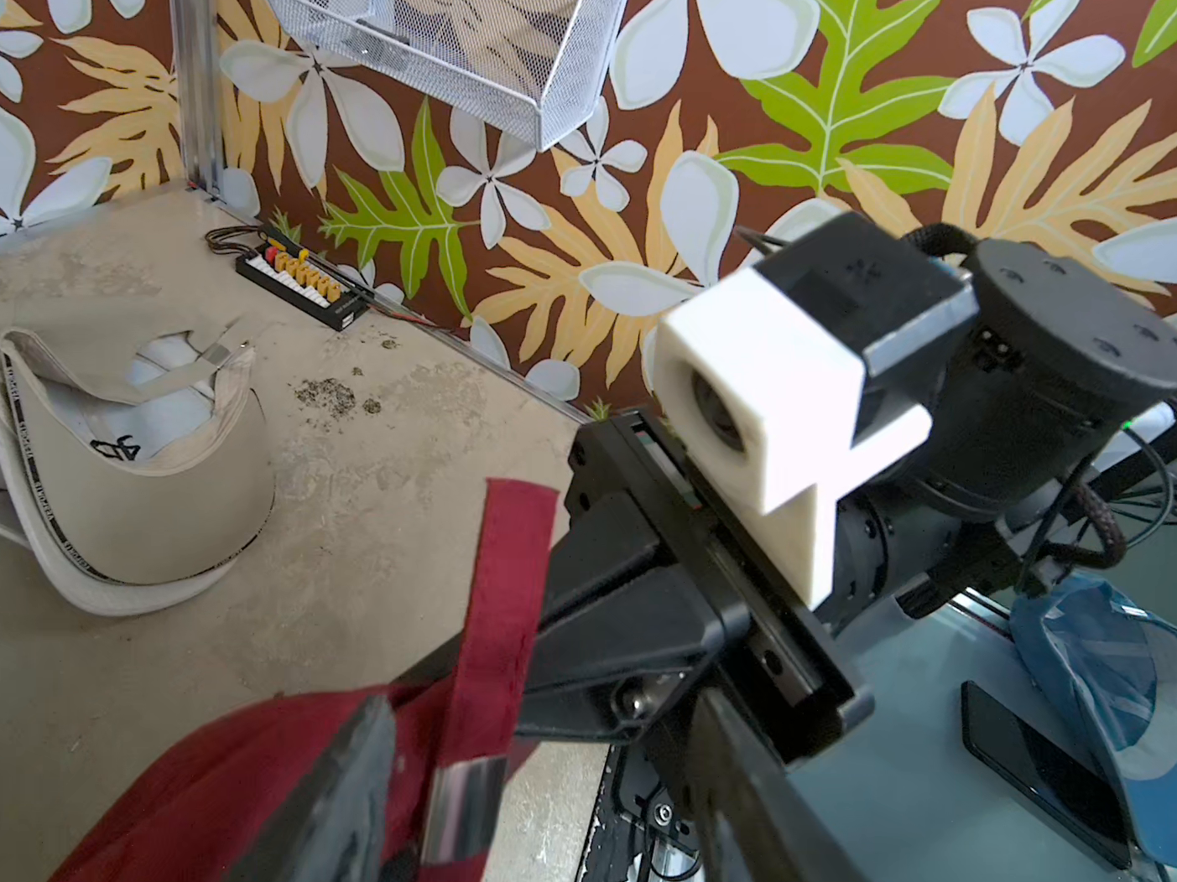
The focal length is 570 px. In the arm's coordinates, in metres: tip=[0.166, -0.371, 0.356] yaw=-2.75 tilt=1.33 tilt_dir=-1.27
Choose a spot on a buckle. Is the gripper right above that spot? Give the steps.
Buckle: pixel (461, 803)
Spot straight below the gripper: (480, 808)
Gap right in the image ≈ -0.004 m
Gap up in the image ≈ 0.001 m
Image right, in the arm's axes = (cos(yaw), sin(yaw)) = (cos(-2.75), sin(-2.75)) = (-0.924, -0.382)
Image up, in the arm's axes = (-sin(yaw), cos(yaw)) = (0.382, -0.924)
Move = gap right × image right + gap up × image up = -0.004 × (-0.924, -0.382) + 0.001 × (0.382, -0.924) = (0.004, 0.001) m
New position = tip + move = (0.166, -0.371) + (0.004, 0.001) = (0.170, -0.370) m
Length of the move = √(0.004² + 0.001²) = 0.004 m
Lined up (within 0.02 m)? 0.004 < 0.02, so yes
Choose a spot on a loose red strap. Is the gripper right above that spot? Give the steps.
Loose red strap: pixel (507, 596)
Spot straight below the gripper: (480, 808)
Gap right in the image ≈ -0.006 m (as if seen from straight overhead; perspective puts the point's pixel right of the landing spot)
Gap up in the image ≈ 0.027 m
Image right, in the arm's axes = (cos(yaw), sin(yaw)) = (cos(-2.75), sin(-2.75)) = (-0.924, -0.382)
Image up, in the arm's axes = (-sin(yaw), cos(yaw)) = (0.382, -0.924)
Move = gap right × image right + gap up × image up = -0.006 × (-0.924, -0.382) + 0.027 × (0.382, -0.924) = (0.016, -0.023) m
New position = tip + move = (0.166, -0.371) + (0.016, -0.023) = (0.182, -0.394) m
Length of the move = √(0.016² + (-0.023)²) = 0.028 m
Lined up (within 0.02 m)? 0.028 ≥ 0.02, so no
